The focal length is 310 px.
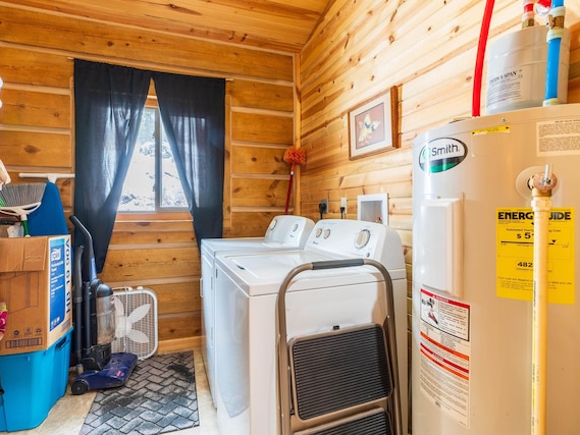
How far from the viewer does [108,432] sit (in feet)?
5.32

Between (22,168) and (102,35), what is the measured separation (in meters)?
1.20

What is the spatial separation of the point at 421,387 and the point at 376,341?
0.21 m

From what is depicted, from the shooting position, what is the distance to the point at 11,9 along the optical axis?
2198mm

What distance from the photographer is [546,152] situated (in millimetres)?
706

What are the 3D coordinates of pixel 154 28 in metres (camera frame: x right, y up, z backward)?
(-1.12, 1.56, -2.50)

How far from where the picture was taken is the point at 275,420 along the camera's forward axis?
1.02m

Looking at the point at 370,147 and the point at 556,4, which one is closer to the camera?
the point at 556,4

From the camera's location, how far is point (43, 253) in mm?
1706

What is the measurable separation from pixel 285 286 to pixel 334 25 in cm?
210

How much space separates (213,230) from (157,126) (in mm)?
1011

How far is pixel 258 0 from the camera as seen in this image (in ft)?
7.65

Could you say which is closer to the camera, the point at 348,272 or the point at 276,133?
the point at 348,272

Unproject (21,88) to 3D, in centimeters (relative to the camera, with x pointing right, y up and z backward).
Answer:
(-197, 95, -222)

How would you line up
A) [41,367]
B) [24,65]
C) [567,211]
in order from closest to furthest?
[567,211] → [41,367] → [24,65]

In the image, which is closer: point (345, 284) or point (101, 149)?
point (345, 284)

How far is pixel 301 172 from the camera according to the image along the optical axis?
2.86m

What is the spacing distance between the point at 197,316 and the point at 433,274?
2247 millimetres

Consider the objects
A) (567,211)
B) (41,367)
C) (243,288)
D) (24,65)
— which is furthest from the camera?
(24,65)

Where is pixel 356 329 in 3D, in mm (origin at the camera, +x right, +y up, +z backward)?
(240, -409, -1124)

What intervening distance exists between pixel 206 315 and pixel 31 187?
147 centimetres

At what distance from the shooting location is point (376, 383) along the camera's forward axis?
1.13 m

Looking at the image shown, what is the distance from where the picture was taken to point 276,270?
1194mm
